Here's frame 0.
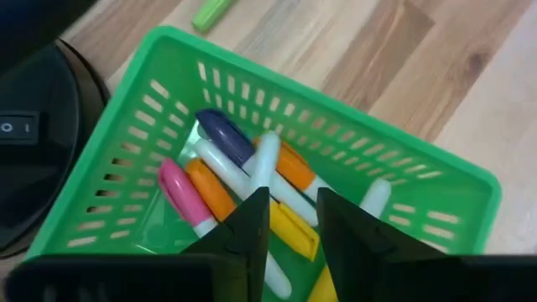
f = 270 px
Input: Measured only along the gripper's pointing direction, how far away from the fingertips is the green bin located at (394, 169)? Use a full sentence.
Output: Looking down the gripper's axis, the fingertips are behind the green bin located at (394, 169) by 0.9 in.
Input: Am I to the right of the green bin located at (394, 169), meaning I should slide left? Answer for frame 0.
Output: No.
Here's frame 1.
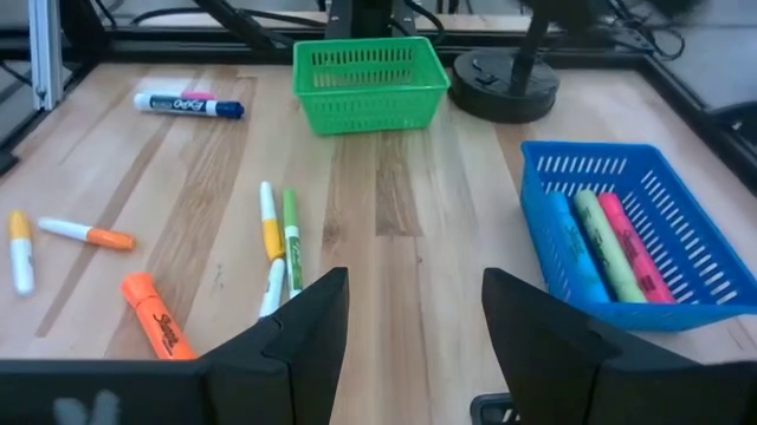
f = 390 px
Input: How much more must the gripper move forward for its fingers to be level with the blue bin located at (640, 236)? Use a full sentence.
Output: The fingertips would draw even with the blue bin located at (640, 236) after a forward move of 7.5 in.
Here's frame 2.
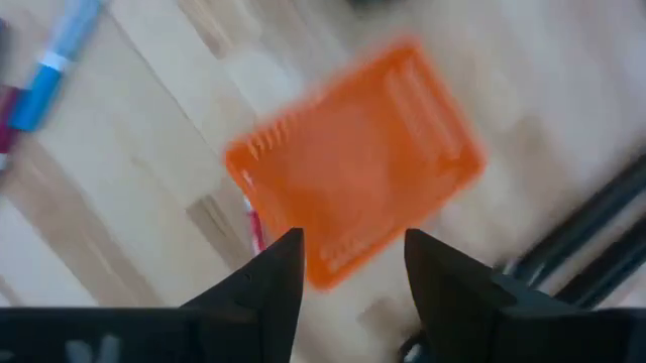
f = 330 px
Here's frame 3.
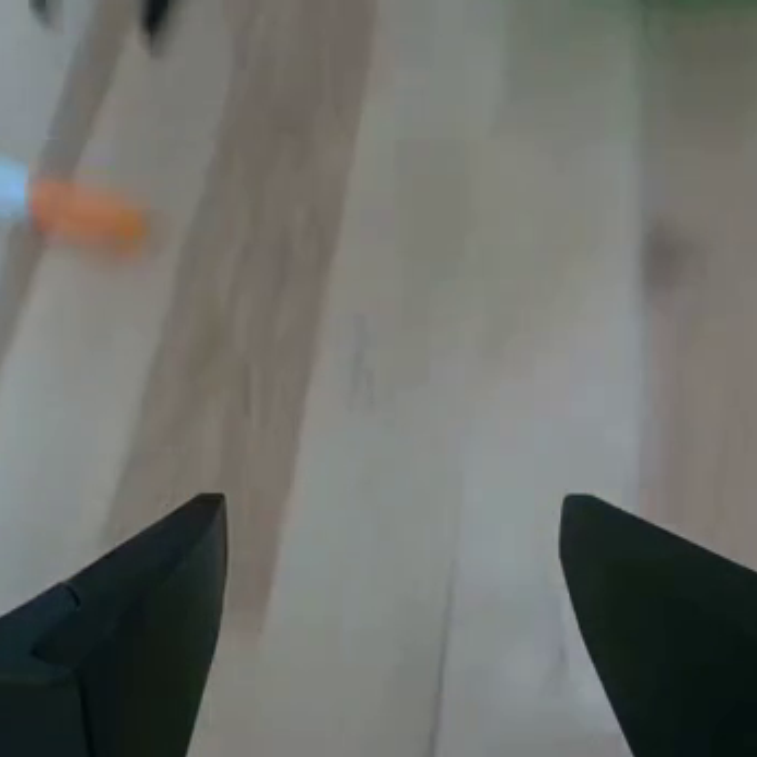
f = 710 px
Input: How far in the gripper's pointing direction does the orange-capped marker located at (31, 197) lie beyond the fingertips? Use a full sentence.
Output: In the pointing direction, the distance still to close between the jaws and the orange-capped marker located at (31, 197) is 5.2 in.
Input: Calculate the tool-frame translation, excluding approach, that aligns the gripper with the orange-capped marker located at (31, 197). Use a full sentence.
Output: The alignment correction needed for the orange-capped marker located at (31, 197) in the end effector's frame is 4.1 in left and 1.4 in up.
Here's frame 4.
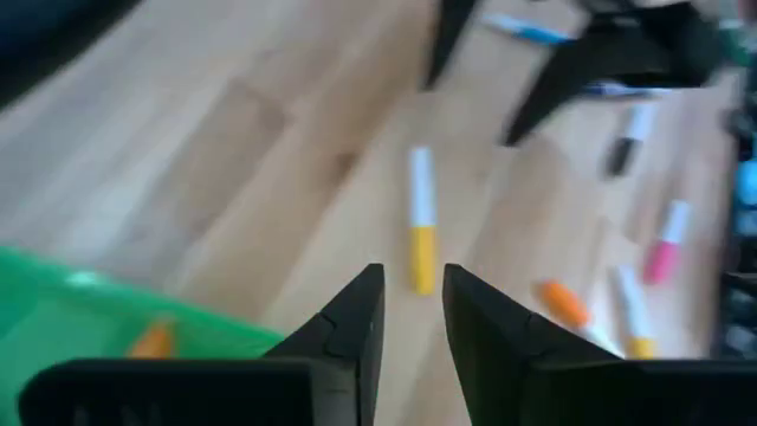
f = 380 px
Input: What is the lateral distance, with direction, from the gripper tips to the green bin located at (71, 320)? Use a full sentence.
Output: Measured sideways from the fingers, the position of the green bin located at (71, 320) is 5.4 in left.
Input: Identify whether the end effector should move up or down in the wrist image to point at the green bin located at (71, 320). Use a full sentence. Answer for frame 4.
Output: The gripper, to aim squarely at the green bin located at (71, 320), must move in the image down.
